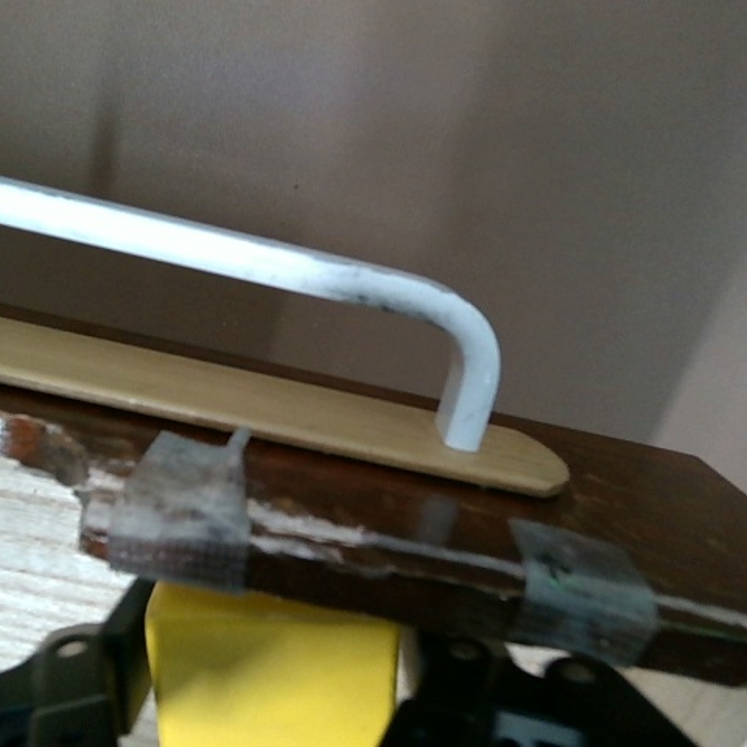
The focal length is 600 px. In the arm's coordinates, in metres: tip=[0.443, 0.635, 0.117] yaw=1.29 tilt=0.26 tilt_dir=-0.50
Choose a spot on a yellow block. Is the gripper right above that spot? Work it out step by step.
Yellow block: at (259, 669)
Where the gripper would land: (319, 407)
Gap right in the picture: about -0.001 m
Gap up in the picture: about 0.023 m, ignoring height (the point only appears below the landing spot because of the viewpoint)
Picture right, in the arm's axes = (cos(yaw), sin(yaw)) = (cos(1.29), sin(1.29)) = (0.277, 0.961)
Picture up, in the arm's axes = (-sin(yaw), cos(yaw)) = (-0.961, 0.277)
Move = gap right * picture right + gap up * picture up = -0.001 * (0.277, 0.961) + 0.023 * (-0.961, 0.277) = (-0.022, 0.005) m
Goal = tip + move = (0.443, 0.635) + (-0.022, 0.005) = (0.421, 0.640) m
Distance to move = sqrt((-0.022)^2 + 0.005^2) = 0.023 m
Lined up (within 0.02 m)? 0.023 >= 0.02, so no
